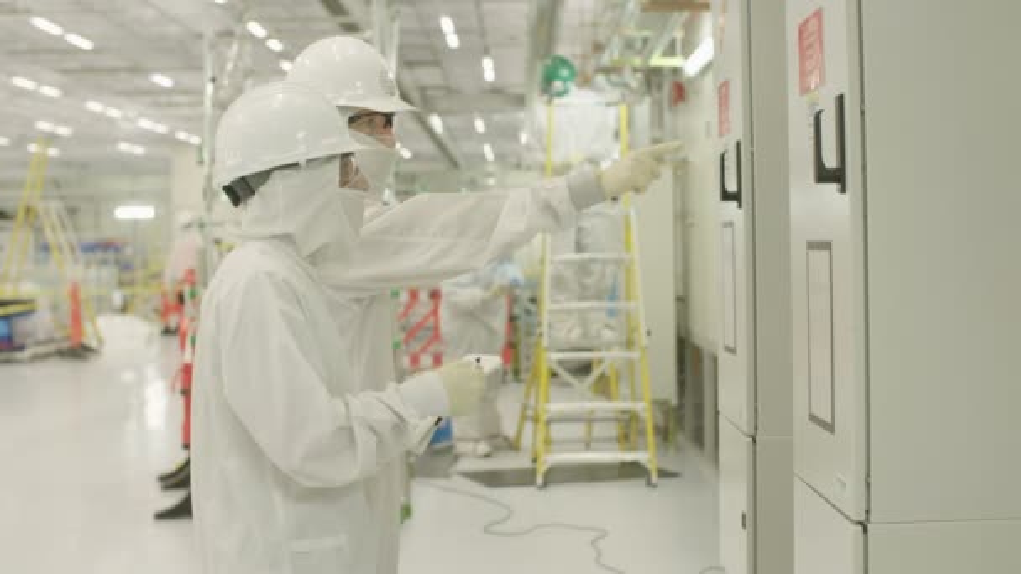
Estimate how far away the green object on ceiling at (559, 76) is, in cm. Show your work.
Edge pixels: (556, 54), (556, 98)
True size ≈ 28.5 cm
Size in pixels = 98 - 54 = 44 px
Focal length ≈ 900 px
Depth = focal length · true size / size in pixels = 900 · 28.5 / 44 = 583.0 cm
